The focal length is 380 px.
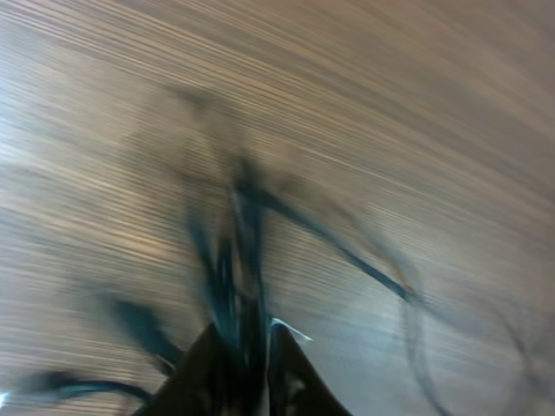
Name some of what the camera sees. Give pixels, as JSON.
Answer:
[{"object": "cords", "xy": [242, 250]}]

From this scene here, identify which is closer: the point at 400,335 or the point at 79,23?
the point at 79,23

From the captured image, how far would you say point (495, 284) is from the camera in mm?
321

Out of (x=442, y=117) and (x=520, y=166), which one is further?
(x=520, y=166)

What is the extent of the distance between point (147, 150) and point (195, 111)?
0.126ft

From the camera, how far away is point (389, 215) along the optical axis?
281mm

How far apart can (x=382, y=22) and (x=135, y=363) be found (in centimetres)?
28.4

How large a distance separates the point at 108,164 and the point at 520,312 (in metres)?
0.35

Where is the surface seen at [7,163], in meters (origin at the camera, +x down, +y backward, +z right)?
(-0.024, -0.191, -0.145)

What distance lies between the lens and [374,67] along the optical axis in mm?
274

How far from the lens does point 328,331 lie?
0.866ft

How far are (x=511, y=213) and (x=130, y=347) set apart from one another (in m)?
0.31

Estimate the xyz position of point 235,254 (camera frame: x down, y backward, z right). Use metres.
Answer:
(0.030, -0.238, -0.027)

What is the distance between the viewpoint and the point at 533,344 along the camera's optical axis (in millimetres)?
339

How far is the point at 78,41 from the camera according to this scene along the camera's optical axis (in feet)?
0.67

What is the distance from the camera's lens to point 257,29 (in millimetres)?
242

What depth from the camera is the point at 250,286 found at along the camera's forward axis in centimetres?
24.2

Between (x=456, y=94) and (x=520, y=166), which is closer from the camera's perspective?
(x=456, y=94)
